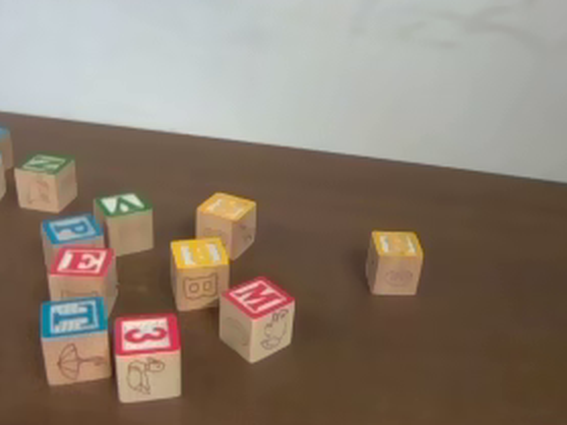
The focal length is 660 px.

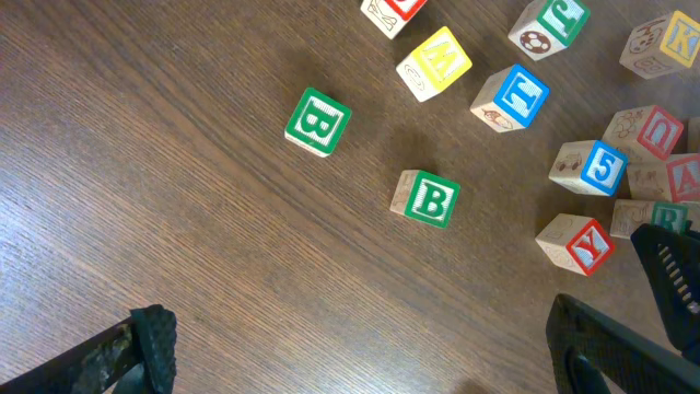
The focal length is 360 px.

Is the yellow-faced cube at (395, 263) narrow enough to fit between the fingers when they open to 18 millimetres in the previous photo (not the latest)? no
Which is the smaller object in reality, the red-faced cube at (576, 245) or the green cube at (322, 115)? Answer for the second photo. the green cube
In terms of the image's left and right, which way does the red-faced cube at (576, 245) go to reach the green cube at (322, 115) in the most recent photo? left
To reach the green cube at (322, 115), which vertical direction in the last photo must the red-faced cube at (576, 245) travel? up
